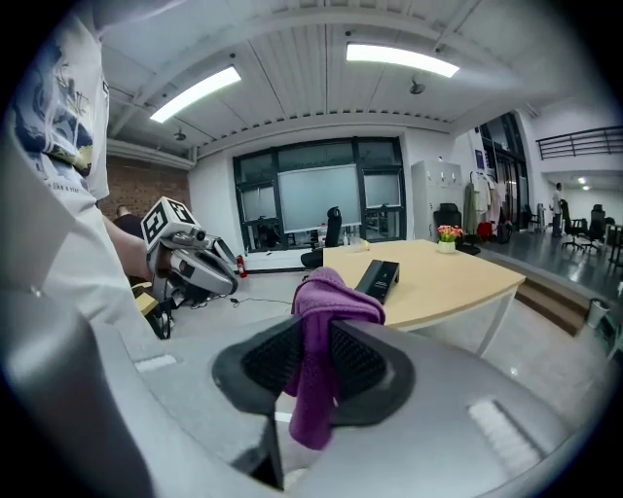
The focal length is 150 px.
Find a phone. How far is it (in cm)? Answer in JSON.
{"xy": [377, 276], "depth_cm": 49.7}
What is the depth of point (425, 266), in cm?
68.6
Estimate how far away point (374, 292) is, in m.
0.45
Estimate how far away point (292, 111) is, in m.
1.82
